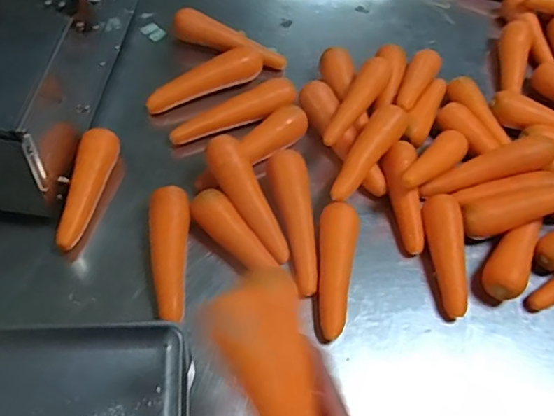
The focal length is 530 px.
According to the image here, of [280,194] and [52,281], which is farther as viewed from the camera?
[280,194]

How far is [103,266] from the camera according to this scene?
604mm

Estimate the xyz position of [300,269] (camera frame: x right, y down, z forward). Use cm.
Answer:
(2.7, 7.2, 61.2)

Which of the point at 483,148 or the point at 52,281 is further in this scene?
the point at 483,148

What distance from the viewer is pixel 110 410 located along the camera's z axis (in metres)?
0.422

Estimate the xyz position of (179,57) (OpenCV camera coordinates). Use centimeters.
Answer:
(-15.3, -23.6, 82.2)

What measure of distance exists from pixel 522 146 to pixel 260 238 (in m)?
0.365

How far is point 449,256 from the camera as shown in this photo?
62.9 cm

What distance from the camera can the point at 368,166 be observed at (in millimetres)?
658

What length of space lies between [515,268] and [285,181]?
0.953 feet

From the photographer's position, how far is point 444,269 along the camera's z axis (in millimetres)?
628

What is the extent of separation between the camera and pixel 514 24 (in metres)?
0.866

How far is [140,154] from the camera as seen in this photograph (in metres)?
0.692

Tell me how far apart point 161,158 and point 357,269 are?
0.291 metres

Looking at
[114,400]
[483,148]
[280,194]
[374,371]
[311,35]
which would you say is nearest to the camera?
[114,400]

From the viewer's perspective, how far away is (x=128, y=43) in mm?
810

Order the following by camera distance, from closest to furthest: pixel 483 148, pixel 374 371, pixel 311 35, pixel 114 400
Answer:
pixel 114 400, pixel 374 371, pixel 483 148, pixel 311 35

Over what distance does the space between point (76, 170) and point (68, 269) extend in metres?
0.119

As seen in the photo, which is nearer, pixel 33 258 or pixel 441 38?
pixel 33 258

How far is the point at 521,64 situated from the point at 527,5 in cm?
14.6

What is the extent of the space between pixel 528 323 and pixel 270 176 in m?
0.358

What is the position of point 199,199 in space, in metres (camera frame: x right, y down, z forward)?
(-0.091, -0.010, 0.613)

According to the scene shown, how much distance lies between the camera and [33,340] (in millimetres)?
448
